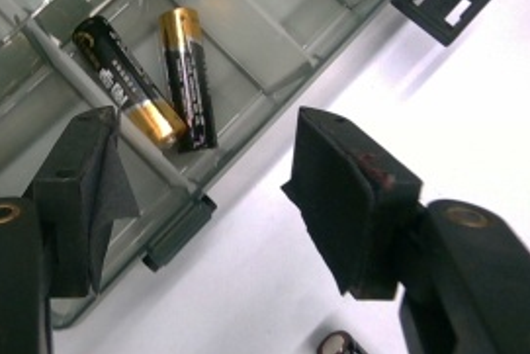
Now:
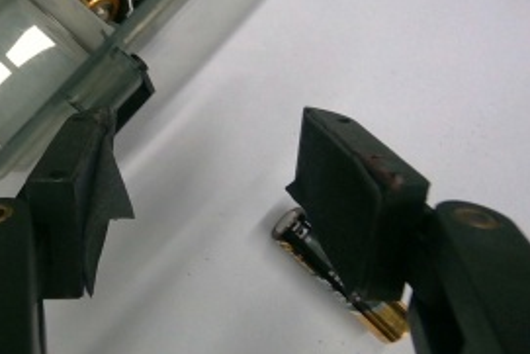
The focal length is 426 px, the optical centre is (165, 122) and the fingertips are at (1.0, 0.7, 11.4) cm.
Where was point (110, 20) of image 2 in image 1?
[176, 147]
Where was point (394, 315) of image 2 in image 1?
out of view
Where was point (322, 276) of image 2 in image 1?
out of view
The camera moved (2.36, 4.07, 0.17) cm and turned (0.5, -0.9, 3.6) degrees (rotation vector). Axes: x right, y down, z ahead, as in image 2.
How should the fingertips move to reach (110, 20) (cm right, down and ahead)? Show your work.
Same point in image 1: (176, 147)
Lens distortion: small
Corrected for the turn = (176, 147) rotated by (-0.5, 0.9, -3.6) degrees = (184, 150)
Parallax in y = 150 - 20 = 130 px
Pixels from centre = 150 - 122 = 28 px
Depth = (focal length * move down - pixels from centre * move ahead) / parallax = (426 * 4.07 - 28 * 0.17) / 130 = (1733.82 - 4.76) / 130 = 1729.06 / 130 = 13.3 cm
Right of the camera = (x - centre x) * depth / focal length = (110 - 165) * 13.3 / 426 = -1.7 cm
Down from the camera = (y - centre y) * depth / focal length = (20 - 122) * 13.3 / 426 = -3.2 cm
Offset = (right, down, depth) - fingertips = (-1.7, -3.2, 13.3) - (1.0, 0.7, 11.4) = (-2.7, -3.9, 1.9) cm
Between the fingers? no
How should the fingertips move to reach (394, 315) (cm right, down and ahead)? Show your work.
Same point in image 1: out of view, so can't triangulate
Depth ≈ 13.2 cm
Right of the camera ≈ 7.2 cm
Down from the camera ≈ 6.1 cm
Offset = (right, down, depth) - fingertips = (7.2, 6.1, 13.2) - (1.0, 0.7, 11.4) = (6.2, 5.4, 1.8) cm
Between the fingers? no
